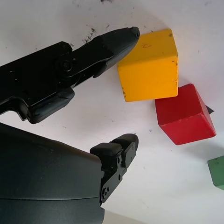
How much is the width of the yellow block at pixel column 149, row 65? Answer in meters. Reply in plain English.

The yellow block at pixel column 149, row 65 has a width of 0.048m.

Let me know the depth of the yellow block at pixel column 149, row 65. Answer in meters. Reply in plain English.

By my estimate, the yellow block at pixel column 149, row 65 is 0.152m from the camera.

